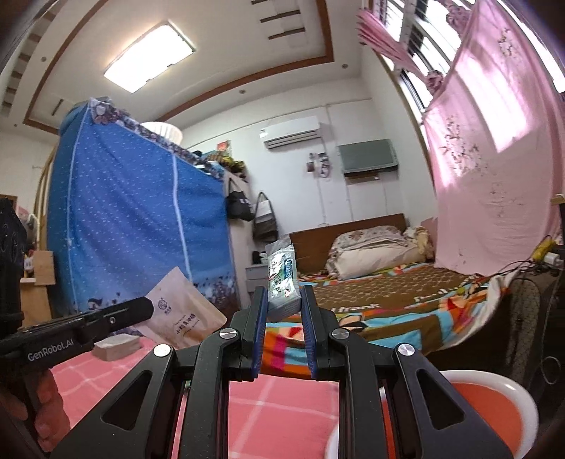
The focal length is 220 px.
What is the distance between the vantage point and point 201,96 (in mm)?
2697

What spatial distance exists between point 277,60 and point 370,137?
1655mm

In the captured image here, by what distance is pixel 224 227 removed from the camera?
1.921 meters

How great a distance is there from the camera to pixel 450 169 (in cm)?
110.9

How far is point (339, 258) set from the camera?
75.91 inches

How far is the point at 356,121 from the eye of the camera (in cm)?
250.8

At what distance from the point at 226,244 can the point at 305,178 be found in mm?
1342

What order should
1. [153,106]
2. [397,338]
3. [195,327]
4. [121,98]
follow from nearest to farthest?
[195,327] → [397,338] → [121,98] → [153,106]

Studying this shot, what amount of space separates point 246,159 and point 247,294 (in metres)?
1.832

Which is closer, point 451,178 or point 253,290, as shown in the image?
point 451,178

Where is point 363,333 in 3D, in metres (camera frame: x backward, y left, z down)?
(-0.551, -0.240, 0.282)

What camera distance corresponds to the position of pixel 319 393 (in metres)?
0.269

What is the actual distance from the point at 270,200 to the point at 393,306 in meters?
2.167

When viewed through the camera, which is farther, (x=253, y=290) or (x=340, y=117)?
(x=340, y=117)

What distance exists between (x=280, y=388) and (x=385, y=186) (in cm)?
259.5

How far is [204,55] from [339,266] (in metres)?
3.039

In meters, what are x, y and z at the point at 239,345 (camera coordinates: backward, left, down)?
(-0.075, 0.016, 0.042)

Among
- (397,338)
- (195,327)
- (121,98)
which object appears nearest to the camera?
(195,327)

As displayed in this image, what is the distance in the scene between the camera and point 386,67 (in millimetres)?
1519

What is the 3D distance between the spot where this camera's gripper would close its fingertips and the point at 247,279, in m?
2.197

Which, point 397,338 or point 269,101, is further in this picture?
point 269,101

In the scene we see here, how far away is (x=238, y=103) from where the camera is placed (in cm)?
295.1

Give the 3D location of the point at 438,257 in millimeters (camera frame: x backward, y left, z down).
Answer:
(-1315, -1193, 162)

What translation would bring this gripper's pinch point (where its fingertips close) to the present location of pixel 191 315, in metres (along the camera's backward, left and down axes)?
(-0.034, 0.076, 0.030)

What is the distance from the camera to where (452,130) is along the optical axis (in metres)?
0.963

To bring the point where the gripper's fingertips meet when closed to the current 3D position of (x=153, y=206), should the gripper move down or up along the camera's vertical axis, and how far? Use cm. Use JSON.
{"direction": "up", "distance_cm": 20.7}

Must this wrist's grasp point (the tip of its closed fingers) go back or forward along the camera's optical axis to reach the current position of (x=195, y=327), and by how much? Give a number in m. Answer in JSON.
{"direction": "forward", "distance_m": 0.031}
